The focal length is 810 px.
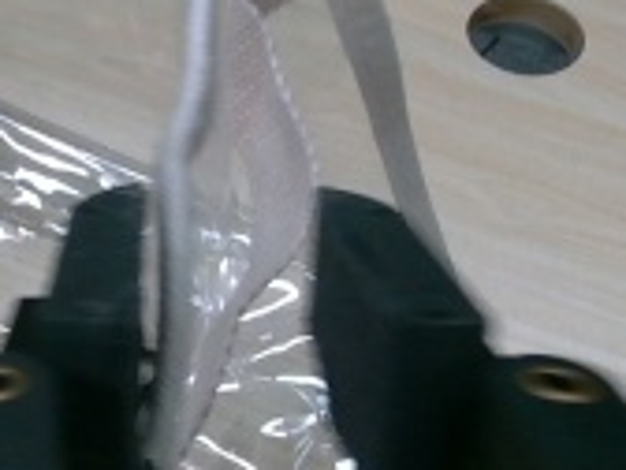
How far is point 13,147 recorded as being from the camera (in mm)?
333

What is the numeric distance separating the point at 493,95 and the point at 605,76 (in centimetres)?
4.8

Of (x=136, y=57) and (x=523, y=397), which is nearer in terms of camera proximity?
(x=523, y=397)

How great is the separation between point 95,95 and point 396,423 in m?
0.303

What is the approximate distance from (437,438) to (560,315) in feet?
0.795

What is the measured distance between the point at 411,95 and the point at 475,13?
0.197 feet

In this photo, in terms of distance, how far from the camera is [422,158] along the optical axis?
1.124 ft

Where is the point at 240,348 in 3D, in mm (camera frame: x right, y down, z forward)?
(-27, 41, 294)

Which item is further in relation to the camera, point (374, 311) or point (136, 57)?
point (136, 57)

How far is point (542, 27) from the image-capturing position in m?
0.398

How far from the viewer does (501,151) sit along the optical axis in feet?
1.138

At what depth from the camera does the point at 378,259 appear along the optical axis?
0.288 feet

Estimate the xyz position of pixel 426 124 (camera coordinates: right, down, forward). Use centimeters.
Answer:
(4.6, -4.6, 35.2)

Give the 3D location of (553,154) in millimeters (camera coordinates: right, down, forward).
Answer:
(94, -33, 348)

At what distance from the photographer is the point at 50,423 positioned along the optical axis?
62mm

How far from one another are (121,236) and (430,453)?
40mm

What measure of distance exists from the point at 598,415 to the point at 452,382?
0.042 feet

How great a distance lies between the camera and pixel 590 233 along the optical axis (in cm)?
32.9

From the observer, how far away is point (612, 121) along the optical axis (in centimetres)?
35.8

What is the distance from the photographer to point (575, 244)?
32.6 cm
